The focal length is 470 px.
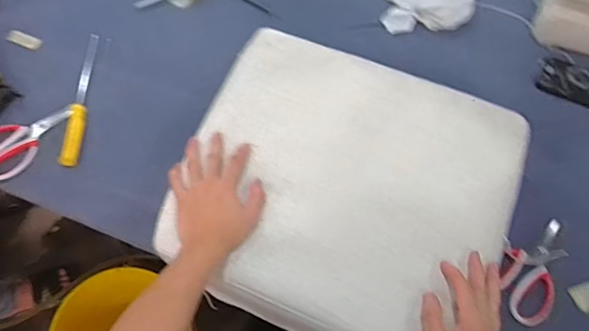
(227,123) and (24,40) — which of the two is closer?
(227,123)

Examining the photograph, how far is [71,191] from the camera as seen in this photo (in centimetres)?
72.9

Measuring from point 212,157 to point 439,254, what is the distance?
350mm

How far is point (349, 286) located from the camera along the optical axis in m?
0.630

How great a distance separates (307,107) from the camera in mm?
751

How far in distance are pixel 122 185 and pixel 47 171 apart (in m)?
0.138

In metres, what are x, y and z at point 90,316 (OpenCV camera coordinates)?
(-0.488, 0.361, 1.050)

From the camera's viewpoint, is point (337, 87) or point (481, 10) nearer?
point (337, 87)

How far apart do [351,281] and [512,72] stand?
58.3 centimetres

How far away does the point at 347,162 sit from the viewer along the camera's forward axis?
28.23 inches

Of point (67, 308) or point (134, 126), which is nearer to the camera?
point (134, 126)

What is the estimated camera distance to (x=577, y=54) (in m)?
0.998

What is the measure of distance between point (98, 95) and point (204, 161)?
293 mm

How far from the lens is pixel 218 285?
0.631 meters

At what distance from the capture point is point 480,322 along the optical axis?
601mm

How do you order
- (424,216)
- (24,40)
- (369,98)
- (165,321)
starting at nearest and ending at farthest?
1. (165,321)
2. (424,216)
3. (369,98)
4. (24,40)

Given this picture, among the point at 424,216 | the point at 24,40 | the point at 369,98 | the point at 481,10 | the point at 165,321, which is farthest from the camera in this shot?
the point at 481,10

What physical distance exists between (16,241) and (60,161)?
957 mm

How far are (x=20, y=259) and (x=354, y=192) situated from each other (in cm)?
131.9

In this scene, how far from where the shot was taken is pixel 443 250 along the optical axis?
0.663 metres

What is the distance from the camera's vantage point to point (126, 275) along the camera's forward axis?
3.666ft

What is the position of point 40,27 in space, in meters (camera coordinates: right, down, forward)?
(-0.519, -0.283, 0.923)

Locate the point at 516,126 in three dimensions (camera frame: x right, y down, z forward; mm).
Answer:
(339, -58, 769)
